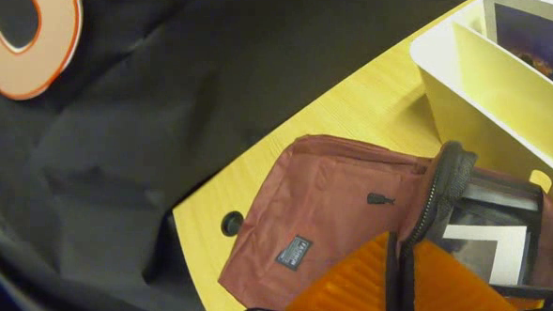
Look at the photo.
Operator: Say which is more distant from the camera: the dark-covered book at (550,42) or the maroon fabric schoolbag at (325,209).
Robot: maroon fabric schoolbag
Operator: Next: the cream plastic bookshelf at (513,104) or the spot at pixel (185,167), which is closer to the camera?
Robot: cream plastic bookshelf at (513,104)
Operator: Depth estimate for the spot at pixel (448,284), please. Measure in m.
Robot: 0.087
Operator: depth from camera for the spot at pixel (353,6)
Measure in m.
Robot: 0.435
